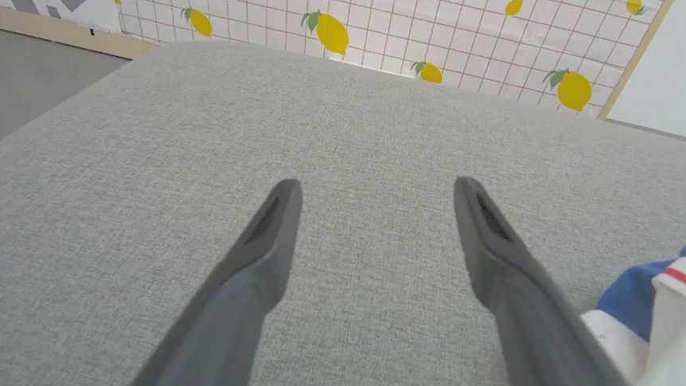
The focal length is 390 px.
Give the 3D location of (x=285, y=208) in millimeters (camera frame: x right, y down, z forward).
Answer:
(-14, 4, 95)

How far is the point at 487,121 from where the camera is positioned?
0.363 m

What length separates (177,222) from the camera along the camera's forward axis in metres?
0.234

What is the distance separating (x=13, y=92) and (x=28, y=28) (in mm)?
277

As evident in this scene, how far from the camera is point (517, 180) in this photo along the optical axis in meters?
0.291

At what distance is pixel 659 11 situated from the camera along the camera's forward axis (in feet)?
2.381

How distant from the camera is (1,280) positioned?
0.200m

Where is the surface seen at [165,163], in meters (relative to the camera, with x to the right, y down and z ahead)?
(-0.121, -0.021, 0.271)

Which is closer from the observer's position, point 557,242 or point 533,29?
point 557,242

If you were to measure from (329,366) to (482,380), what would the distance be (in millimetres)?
72

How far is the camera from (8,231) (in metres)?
0.223

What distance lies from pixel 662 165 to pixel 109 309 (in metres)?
0.447

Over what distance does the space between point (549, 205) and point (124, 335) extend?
0.270 meters

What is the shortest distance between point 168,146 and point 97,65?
992 mm

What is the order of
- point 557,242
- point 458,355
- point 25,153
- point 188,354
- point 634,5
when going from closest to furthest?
1. point 188,354
2. point 458,355
3. point 557,242
4. point 25,153
5. point 634,5

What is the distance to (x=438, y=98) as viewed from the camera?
15.51 inches

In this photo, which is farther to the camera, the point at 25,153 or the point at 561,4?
the point at 561,4

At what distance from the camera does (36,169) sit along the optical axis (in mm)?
262

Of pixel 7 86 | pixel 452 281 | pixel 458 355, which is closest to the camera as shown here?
pixel 458 355

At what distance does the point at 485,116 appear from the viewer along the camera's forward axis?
0.376 m

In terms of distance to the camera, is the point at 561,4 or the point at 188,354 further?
the point at 561,4

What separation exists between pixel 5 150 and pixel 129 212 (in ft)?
0.420

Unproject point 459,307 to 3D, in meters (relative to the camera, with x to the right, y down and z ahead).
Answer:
(0.063, 0.061, 0.209)
